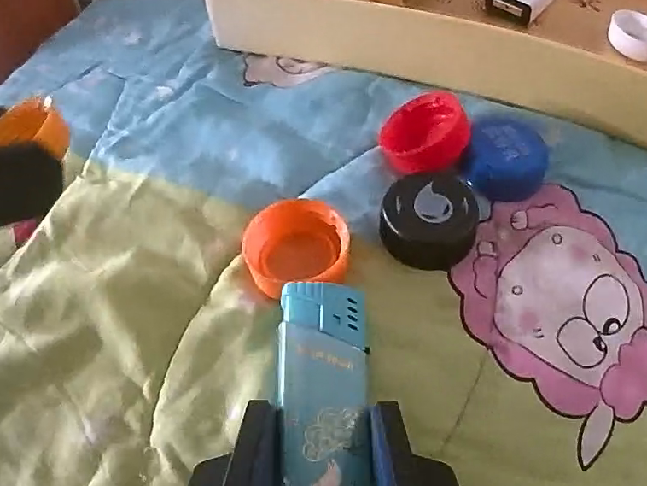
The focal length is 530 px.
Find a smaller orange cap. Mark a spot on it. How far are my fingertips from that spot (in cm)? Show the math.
Where the fingertips would meet: pixel (332, 425), depth ≈ 12.9 cm
Smaller orange cap: pixel (295, 250), depth ≈ 15.6 cm
Forward = object depth - fingertip depth = 15.6 - 12.9 = 2.7 cm
Right of the fingertips ≈ -1.1 cm
Down from the fingertips ≈ -4.5 cm
Straight-line distance = √(forward² + right² + down²) = √(2.7² + (-1.1)² + (-4.5)²) = 5.4 cm
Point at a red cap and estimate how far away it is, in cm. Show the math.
Pixel: (424, 133)
Edge pixels: (383, 157), (467, 115)
Size in pixels = √((467 - 383)² + (157 - 115)²) = 94 px
Actual size ≈ 3.1 cm
Depth = focal length × actual size / size in pixels = 530 × 3.1 / 94 = 17.5 cm
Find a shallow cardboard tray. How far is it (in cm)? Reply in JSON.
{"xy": [505, 70], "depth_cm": 17.8}
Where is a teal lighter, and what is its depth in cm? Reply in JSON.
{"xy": [323, 446], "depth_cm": 11.5}
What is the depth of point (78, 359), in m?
0.144
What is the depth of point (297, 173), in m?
0.177
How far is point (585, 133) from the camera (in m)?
0.179
